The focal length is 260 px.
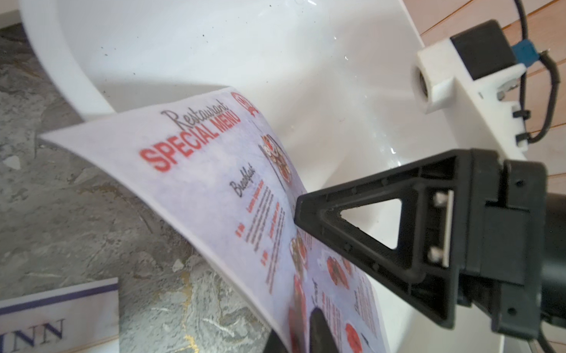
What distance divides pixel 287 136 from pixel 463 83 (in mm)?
120

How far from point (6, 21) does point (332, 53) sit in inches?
8.57

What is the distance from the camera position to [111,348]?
13.0cm

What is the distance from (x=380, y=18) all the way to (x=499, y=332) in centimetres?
22.4

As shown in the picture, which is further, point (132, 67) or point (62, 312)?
point (132, 67)

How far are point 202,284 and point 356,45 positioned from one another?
0.228 meters

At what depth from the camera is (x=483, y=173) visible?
9.6cm

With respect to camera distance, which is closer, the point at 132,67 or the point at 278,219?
the point at 278,219

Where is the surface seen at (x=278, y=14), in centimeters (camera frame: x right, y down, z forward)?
(-0.3, -12.7, 21.5)

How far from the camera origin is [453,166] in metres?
0.107

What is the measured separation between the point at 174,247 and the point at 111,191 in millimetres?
43

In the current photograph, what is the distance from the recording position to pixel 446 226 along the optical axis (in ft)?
0.329

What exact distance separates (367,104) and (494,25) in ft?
0.435

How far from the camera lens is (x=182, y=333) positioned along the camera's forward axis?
147mm

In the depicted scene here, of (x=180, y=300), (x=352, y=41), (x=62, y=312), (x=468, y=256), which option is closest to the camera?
(x=468, y=256)

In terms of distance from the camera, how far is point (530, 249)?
0.303 ft

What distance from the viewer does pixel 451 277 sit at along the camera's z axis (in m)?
0.097

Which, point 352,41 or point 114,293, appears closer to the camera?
point 114,293

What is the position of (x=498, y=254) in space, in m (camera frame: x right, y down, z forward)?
(0.084, 0.028, 0.095)

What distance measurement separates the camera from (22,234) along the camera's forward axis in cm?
12.1

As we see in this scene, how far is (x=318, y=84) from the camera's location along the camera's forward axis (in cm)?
23.3

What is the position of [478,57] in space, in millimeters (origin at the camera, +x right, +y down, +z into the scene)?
(109, -62, 135)

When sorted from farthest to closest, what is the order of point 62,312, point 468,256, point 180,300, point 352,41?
point 352,41
point 180,300
point 62,312
point 468,256
